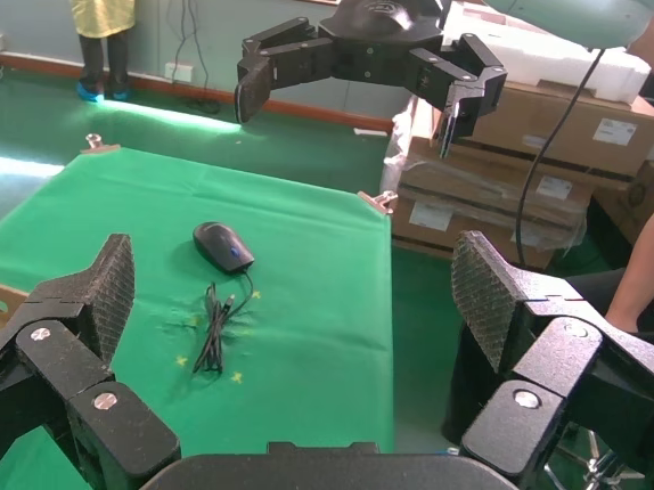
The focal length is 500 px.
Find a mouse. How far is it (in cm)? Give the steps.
Position in the image: (225, 246)
Edges: (209, 261), (237, 233)
Apparent size = √((237 - 209)² + (261 - 233)²) = 40 px
Physical size ≈ 6.1 cm
Distance from the camera = focal length · physical size / apparent size = 500 · 6.1 / 40 = 76.2 cm
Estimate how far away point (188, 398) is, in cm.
52.1
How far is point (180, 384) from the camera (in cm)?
53.6
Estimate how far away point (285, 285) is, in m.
0.692
